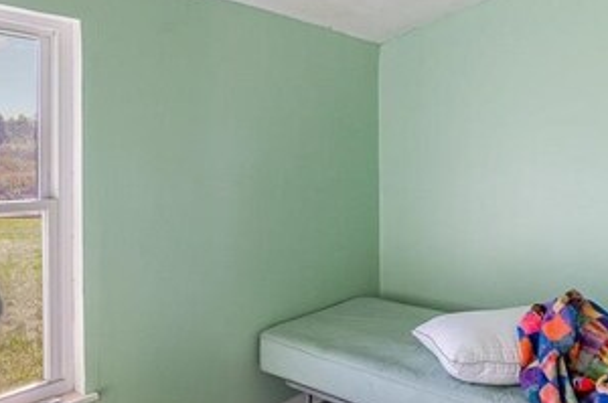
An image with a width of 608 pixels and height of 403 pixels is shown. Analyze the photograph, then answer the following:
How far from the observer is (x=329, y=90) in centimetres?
280

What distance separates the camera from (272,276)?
2.52 meters

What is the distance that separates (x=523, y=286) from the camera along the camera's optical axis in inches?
102

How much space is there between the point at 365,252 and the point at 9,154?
202 cm

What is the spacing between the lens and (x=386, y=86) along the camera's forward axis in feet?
10.3

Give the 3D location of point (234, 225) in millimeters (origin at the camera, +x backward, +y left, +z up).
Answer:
(-2330, 318, -112)

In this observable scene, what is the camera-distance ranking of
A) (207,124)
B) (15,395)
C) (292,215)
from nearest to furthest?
(15,395), (207,124), (292,215)

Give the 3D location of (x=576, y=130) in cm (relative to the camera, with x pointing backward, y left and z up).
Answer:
(-239, -141, 37)

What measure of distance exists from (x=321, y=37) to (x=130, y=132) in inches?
51.0

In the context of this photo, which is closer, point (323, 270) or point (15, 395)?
point (15, 395)

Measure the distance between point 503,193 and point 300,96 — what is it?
1252 millimetres

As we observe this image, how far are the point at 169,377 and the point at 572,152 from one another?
2.21m

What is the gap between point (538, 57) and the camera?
8.20 feet

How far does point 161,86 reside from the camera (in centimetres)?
202

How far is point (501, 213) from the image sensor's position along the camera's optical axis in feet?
8.76

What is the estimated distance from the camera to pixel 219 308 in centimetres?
228

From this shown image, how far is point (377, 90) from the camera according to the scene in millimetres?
3154

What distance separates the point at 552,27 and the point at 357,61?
1107mm

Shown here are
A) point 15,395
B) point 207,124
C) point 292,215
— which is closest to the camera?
point 15,395

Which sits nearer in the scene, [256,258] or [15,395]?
[15,395]

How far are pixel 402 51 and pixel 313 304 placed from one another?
1665 millimetres

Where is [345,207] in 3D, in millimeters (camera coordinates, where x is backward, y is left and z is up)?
(-2941, -268, -33)

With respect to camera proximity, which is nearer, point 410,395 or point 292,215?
point 410,395
